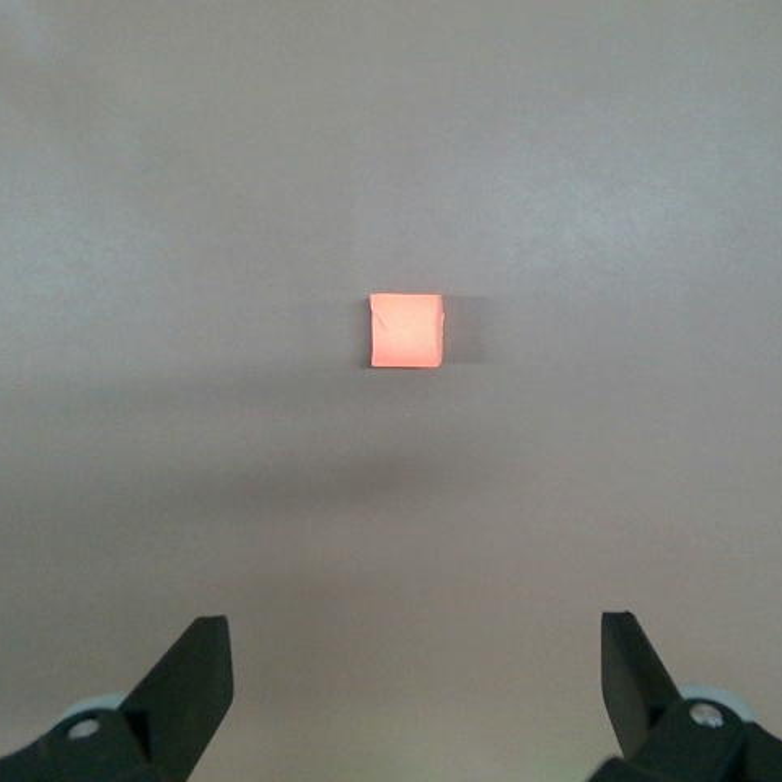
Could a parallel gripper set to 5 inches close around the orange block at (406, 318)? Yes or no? yes
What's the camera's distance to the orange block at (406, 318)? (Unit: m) around 0.556 metres
